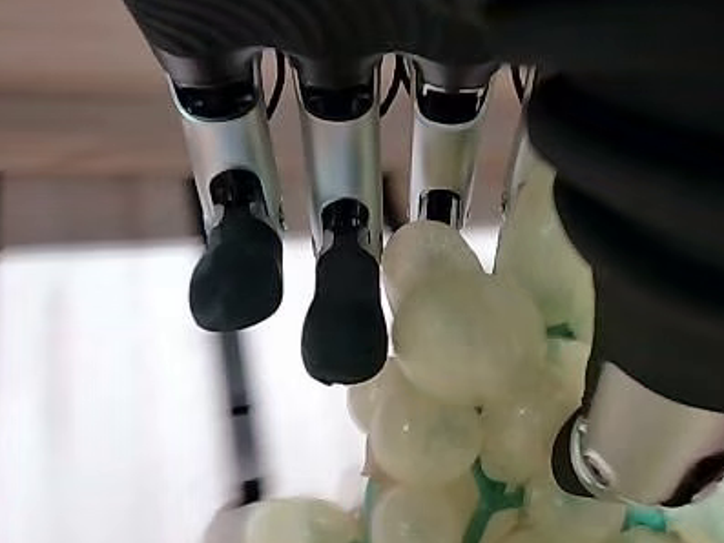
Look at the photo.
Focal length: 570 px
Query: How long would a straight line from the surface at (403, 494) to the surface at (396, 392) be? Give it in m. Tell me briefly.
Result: About 0.022 m.
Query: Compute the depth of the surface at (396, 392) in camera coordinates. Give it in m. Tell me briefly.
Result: About 0.122 m from the camera.
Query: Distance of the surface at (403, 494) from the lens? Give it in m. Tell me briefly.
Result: It's about 0.116 m away.
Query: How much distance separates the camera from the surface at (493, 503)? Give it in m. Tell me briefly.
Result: Close to 0.114 m.
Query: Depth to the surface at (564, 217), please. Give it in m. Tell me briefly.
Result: 0.069 m, roughly.
